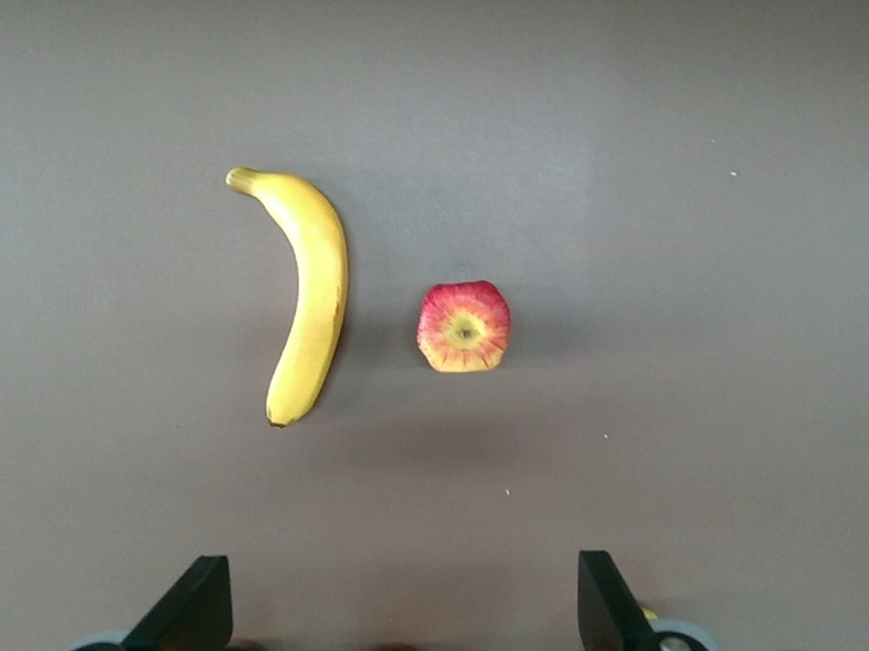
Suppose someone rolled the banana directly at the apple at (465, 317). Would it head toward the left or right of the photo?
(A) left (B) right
(B)
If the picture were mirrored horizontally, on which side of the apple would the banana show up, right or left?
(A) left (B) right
(B)
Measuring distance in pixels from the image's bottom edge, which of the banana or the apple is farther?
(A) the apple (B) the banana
(B)
